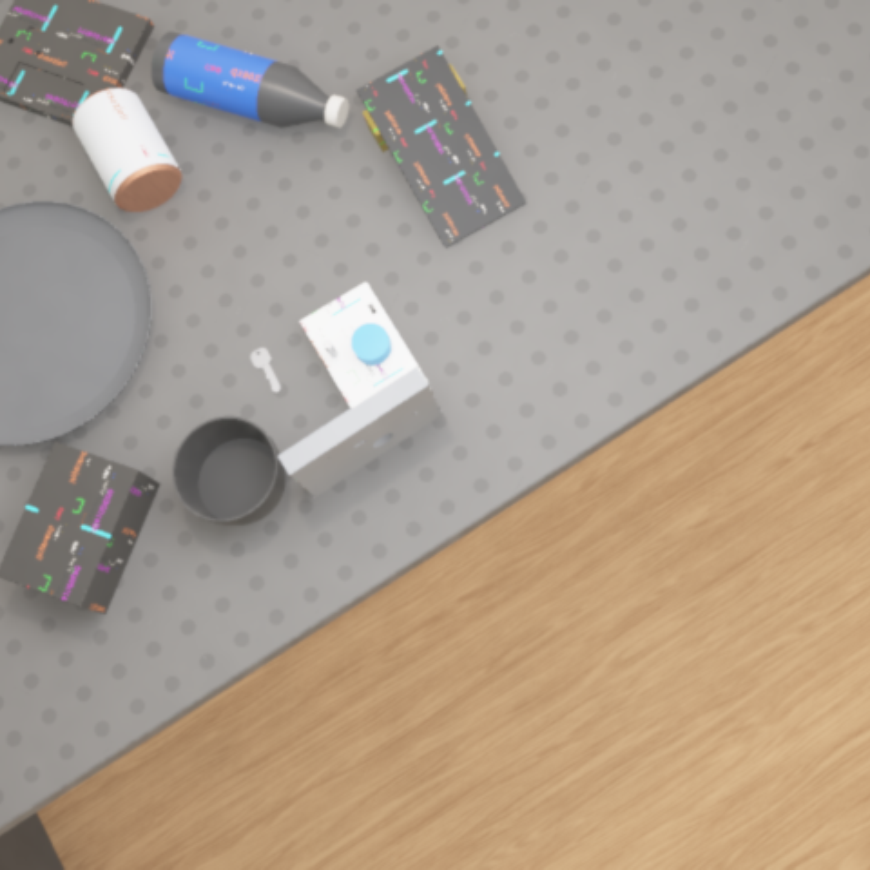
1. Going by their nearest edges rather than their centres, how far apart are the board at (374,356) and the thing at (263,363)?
Around 4.4 centimetres.
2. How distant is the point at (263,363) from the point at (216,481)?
Around 12.9 centimetres.
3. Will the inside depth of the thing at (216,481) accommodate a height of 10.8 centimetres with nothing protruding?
No.
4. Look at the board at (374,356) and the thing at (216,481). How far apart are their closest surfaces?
Around 8.1 centimetres.
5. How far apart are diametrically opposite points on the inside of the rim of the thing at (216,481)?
Around 9.8 centimetres.
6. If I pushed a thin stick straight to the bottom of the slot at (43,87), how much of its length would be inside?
Around 0.4 centimetres.
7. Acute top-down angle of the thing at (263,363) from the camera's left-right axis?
Around 62 deg.
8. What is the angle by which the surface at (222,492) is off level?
Around 0 deg.
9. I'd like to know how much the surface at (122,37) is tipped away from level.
Around 0 deg.
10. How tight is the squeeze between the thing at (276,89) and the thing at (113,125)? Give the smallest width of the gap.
Around 2.1 centimetres.
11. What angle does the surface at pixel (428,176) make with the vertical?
Around 74 deg.
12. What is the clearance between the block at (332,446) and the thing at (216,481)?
Around 1.1 centimetres.
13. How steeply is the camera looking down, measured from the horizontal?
Around 73 deg.
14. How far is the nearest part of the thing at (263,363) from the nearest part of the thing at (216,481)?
Around 5.1 centimetres.
